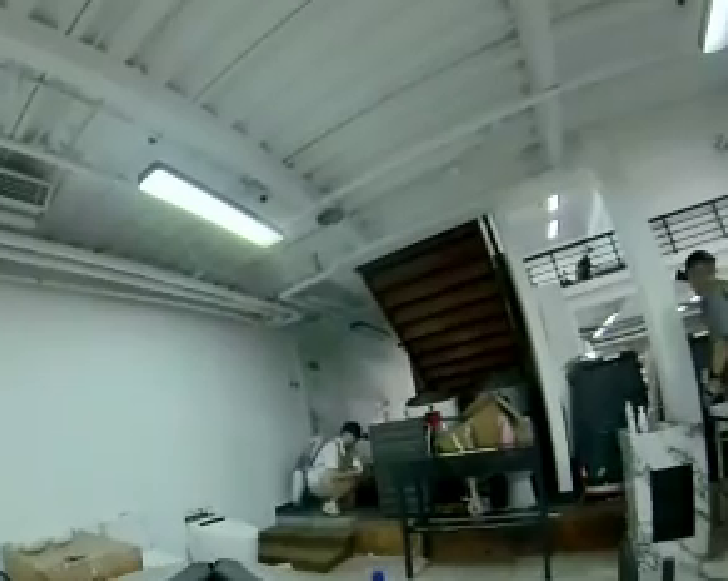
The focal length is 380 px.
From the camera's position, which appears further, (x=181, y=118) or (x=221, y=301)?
(x=221, y=301)

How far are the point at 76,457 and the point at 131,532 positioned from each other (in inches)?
28.23

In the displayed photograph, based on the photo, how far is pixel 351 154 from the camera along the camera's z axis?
9.461 feet

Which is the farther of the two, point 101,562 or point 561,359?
point 561,359

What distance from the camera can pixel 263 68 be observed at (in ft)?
6.58

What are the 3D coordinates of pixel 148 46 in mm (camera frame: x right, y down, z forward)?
(-936, -1290, 1601)

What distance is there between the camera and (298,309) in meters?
4.75

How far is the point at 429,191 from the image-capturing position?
363.0cm

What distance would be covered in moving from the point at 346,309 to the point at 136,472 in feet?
11.66

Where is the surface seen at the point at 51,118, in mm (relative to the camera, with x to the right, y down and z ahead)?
(-1635, -1107, 1641)

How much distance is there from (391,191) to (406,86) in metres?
1.22

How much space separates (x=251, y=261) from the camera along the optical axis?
3814 mm

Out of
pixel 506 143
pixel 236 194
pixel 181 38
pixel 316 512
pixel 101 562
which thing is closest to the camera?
pixel 101 562

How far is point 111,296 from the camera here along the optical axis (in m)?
2.84

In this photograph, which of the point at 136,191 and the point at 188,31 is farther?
the point at 136,191

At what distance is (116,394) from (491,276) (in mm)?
3952

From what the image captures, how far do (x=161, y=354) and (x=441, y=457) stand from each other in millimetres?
2562

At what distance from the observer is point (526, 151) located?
3333 mm

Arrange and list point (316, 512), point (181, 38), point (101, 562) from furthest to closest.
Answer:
point (316, 512), point (181, 38), point (101, 562)

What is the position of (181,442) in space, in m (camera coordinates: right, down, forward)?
(-1.588, 1.354, 2.936)

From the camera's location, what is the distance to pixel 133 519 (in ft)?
6.69

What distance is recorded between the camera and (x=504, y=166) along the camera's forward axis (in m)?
3.39

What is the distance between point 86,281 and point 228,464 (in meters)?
2.28
